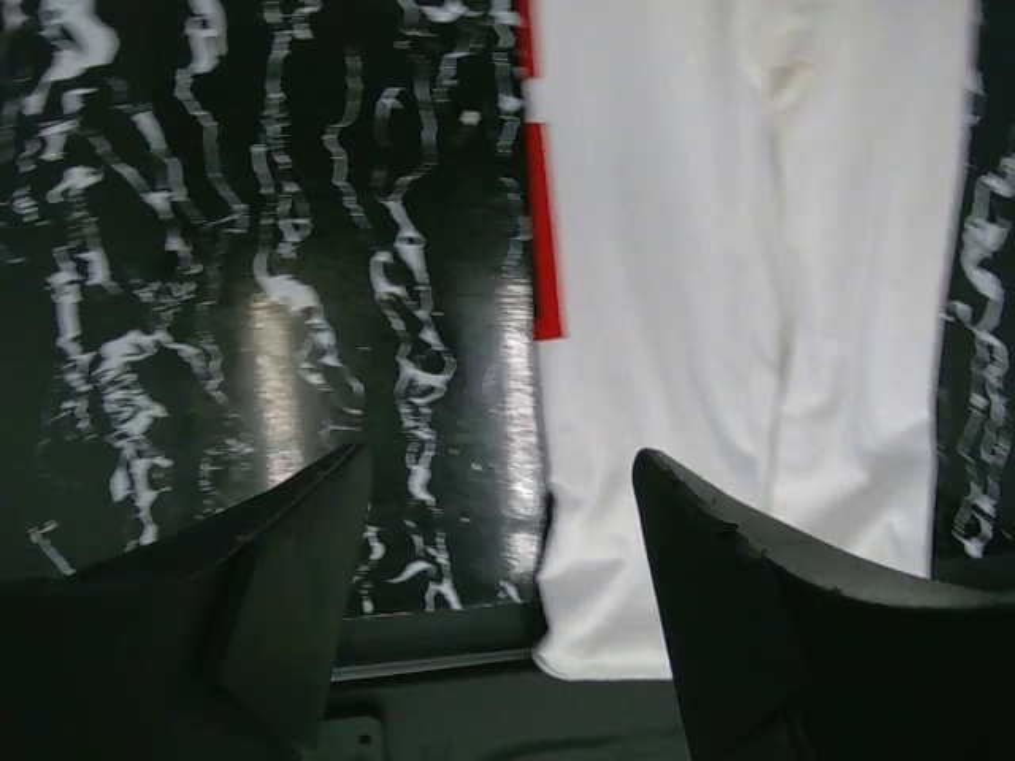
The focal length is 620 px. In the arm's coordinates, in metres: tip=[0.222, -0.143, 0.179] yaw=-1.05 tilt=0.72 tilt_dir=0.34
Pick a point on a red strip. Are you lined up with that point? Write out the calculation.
Red strip: at (544, 238)
Where the gripper would land if it went straight down: (451, 370)
Error right in the picture: about 0.047 m
Error up in the picture: about 0.068 m
Picture right, in the arm's axes = (cos(yaw), sin(yaw)) = (cos(-1.05), sin(-1.05)) = (0.498, -0.867)
Picture up, in the arm's axes = (-sin(yaw), cos(yaw)) = (0.867, 0.498)
Move = error right * picture right + error up * picture up = 0.047 * (0.498, -0.867) + 0.068 * (0.867, 0.498) = (0.082, -0.007) m
New position = tip + move = (0.222, -0.143) + (0.082, -0.007) = (0.304, -0.150) m
Length of the move = sqrt(0.082^2 + (-0.007)^2) = 0.082 m
Lined up (within 0.02 m)? 0.082 >= 0.02, so no
